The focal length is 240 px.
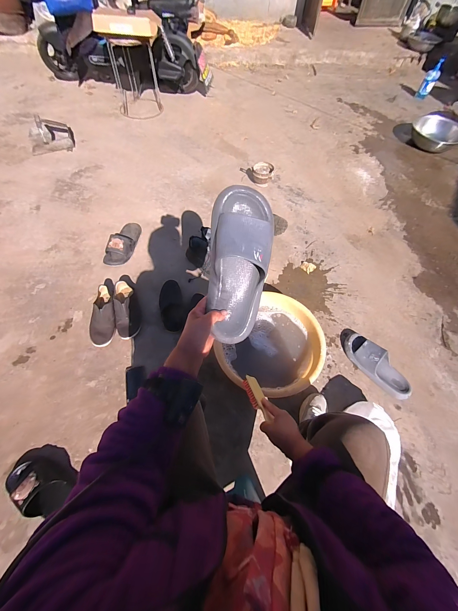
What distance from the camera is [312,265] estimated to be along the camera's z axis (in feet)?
4.181

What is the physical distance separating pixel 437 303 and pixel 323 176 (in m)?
1.102

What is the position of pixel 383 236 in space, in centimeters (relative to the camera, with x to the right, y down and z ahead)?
(93.4, -41.6, 148.0)

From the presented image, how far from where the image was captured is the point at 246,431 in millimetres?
893

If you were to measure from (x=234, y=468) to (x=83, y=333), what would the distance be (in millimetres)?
809

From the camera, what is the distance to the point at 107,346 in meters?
1.047

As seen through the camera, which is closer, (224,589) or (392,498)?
(224,589)

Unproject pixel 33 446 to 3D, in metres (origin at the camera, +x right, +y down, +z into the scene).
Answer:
(-0.674, 0.487, 0.846)

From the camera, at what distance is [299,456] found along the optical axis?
44.9 cm

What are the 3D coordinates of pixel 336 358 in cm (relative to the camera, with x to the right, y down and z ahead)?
(46.0, 22.8, 104.6)

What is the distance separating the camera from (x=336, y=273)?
1.288 metres

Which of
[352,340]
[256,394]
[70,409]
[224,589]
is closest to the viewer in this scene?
[224,589]

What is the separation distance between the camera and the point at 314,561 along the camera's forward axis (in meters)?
0.210

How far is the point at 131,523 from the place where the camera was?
0.832ft

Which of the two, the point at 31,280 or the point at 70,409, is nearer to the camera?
the point at 70,409

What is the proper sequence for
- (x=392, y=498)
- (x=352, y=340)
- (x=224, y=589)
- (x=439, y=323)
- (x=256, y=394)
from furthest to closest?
(x=439, y=323)
(x=352, y=340)
(x=392, y=498)
(x=256, y=394)
(x=224, y=589)

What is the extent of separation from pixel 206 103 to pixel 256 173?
127.1cm

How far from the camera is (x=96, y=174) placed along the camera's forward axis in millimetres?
1657

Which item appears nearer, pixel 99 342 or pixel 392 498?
pixel 392 498

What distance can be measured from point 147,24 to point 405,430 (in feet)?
9.250

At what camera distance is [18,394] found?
93.7cm

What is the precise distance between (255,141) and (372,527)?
2.275 metres

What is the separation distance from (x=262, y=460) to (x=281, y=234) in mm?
1101
